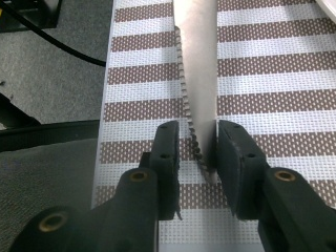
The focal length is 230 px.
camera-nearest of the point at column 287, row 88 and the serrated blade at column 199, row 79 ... the serrated blade at column 199, row 79
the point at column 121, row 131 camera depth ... 123 mm
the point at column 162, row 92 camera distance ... 127 mm
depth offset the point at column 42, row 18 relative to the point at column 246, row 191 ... 1024 mm
